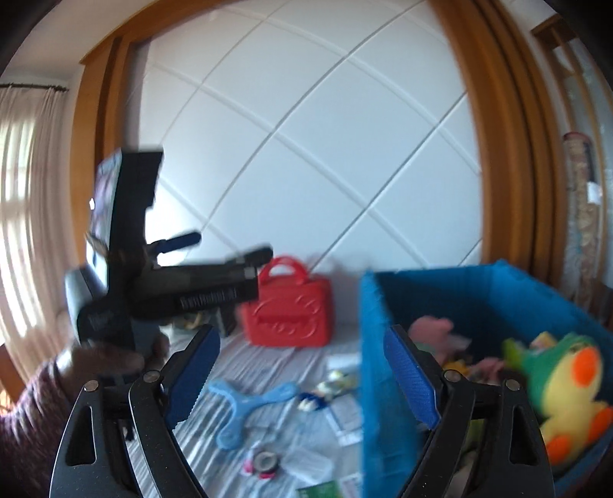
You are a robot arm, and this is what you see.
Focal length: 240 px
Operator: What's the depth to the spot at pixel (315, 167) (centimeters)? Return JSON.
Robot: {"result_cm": 75.1}
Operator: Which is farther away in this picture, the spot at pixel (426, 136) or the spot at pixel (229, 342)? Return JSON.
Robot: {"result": "spot at pixel (229, 342)"}
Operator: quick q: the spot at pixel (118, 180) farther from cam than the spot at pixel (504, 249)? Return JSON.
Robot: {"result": false}
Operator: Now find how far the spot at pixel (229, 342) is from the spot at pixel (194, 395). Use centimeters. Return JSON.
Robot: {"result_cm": 80.8}
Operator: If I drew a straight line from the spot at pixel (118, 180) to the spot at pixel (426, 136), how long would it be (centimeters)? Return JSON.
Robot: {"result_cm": 87.4}
